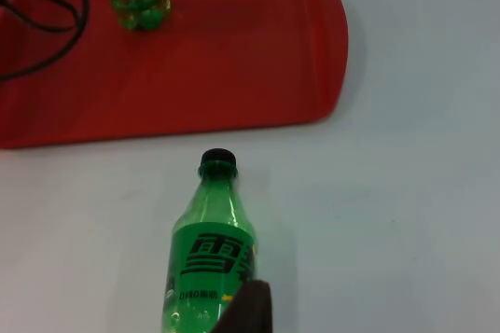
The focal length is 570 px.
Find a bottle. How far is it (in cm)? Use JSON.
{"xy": [213, 250], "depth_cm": 37.8}
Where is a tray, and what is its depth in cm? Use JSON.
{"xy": [250, 49], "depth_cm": 59.7}
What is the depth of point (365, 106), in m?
0.540
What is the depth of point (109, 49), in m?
0.608
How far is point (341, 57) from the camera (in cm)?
56.6
